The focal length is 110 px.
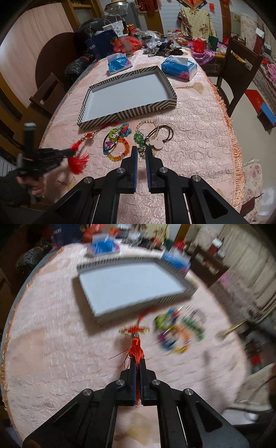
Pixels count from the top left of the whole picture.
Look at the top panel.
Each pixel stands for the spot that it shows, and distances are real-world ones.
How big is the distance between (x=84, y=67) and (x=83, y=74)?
0.832 ft

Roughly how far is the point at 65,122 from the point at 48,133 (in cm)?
14.4

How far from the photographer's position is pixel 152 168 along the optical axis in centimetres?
8.3

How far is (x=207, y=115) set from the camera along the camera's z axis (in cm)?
26.2

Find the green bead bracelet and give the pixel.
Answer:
[138, 138]

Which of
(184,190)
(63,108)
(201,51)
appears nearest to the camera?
(184,190)

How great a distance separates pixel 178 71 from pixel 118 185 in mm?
422

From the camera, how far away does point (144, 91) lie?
1.241ft

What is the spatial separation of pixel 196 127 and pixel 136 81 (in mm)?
300

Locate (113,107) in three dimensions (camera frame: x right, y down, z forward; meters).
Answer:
(-0.088, -0.051, 0.365)

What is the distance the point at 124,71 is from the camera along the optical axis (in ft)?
1.708

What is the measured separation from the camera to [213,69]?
1350mm

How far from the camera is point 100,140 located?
30.3cm

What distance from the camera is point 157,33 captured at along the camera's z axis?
715mm

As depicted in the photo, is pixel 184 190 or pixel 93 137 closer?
pixel 184 190

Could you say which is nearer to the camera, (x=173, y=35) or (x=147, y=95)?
(x=147, y=95)

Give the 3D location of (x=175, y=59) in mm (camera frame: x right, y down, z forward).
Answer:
(148, -254, 358)

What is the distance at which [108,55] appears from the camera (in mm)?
791

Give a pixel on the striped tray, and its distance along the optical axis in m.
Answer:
(131, 113), 0.307 m
